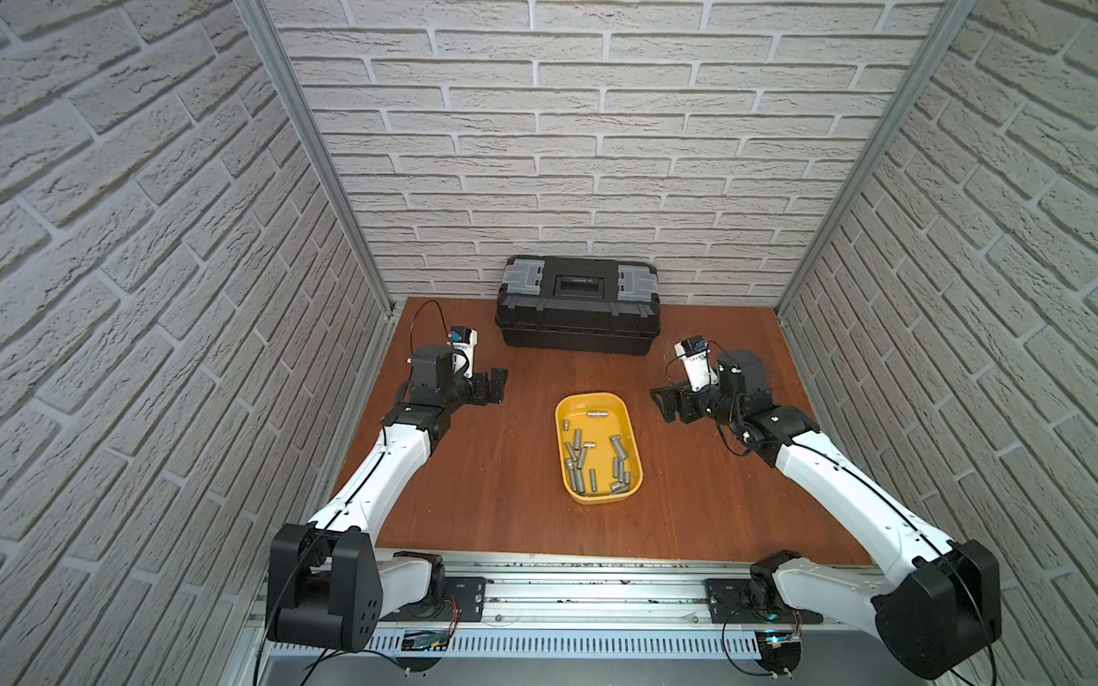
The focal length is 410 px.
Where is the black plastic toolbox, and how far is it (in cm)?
(552, 303), 100.6 cm
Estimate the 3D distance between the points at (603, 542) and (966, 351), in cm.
72.0
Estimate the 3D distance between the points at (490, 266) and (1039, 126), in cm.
105.2
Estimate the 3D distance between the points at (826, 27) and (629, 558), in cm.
104.9
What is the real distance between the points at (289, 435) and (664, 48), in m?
1.038
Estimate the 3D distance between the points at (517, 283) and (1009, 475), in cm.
95.7
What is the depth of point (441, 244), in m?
1.112
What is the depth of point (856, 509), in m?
0.467
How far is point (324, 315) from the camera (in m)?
0.953
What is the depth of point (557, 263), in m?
1.107
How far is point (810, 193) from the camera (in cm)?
99.0
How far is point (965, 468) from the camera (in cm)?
69.4
